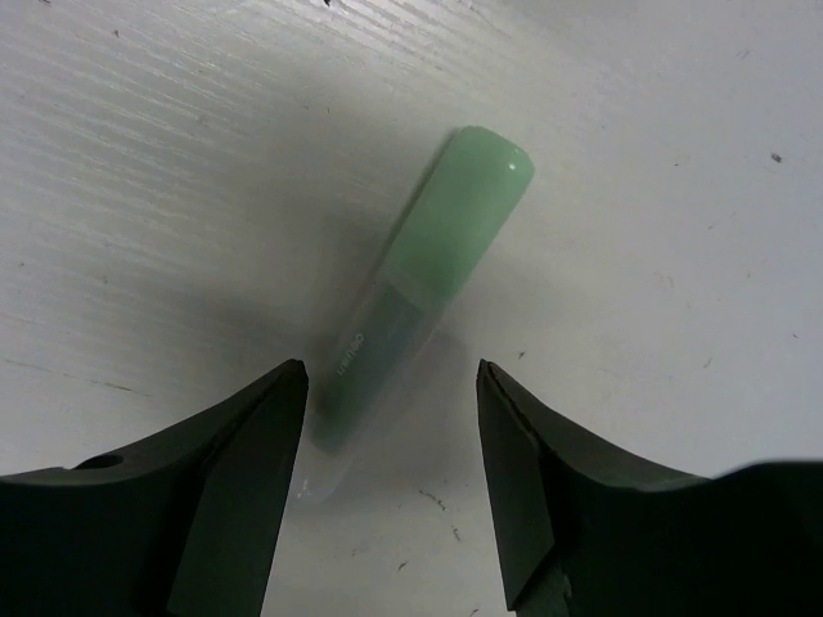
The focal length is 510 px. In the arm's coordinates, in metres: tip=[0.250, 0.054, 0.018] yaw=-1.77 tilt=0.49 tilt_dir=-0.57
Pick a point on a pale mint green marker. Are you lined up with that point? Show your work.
Pale mint green marker: at (431, 283)
Going straight down, the gripper lands at: (387, 359)
Error right in the image: about 0.013 m
Error up in the image: about 0.024 m
Image right, in the arm's axes = (cos(yaw), sin(yaw)) = (cos(-1.77), sin(-1.77)) = (-0.198, -0.980)
Image up, in the arm's axes = (-sin(yaw), cos(yaw)) = (0.980, -0.198)
Move = error right * image right + error up * image up = 0.013 * (-0.198, -0.980) + 0.024 * (0.980, -0.198) = (0.021, -0.017) m
New position = tip + move = (0.250, 0.054) + (0.021, -0.017) = (0.271, 0.037) m
Length of the move = sqrt(0.021^2 + (-0.017)^2) = 0.027 m
Lined up (within 0.02 m)? 0.027 >= 0.02, so no
